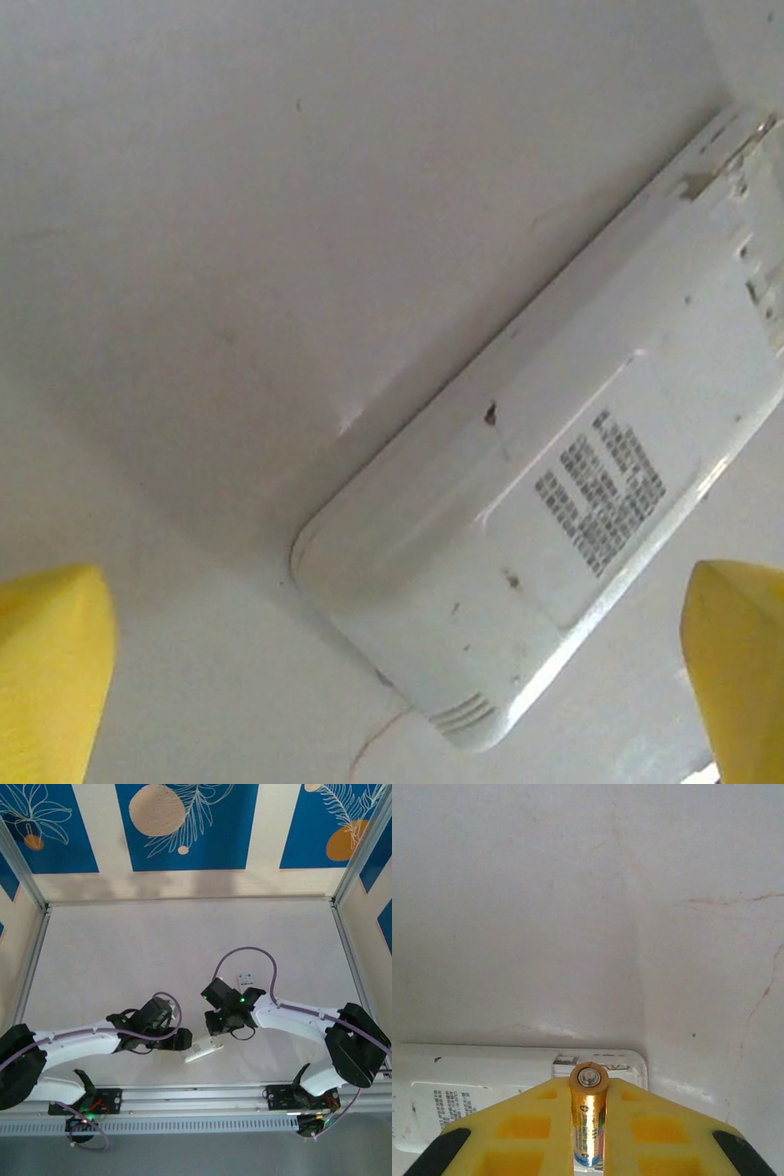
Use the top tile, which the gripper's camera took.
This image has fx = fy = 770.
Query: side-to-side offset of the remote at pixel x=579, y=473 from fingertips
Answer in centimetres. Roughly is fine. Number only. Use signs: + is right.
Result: +3
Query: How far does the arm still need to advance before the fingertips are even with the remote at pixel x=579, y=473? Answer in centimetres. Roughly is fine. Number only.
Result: 3
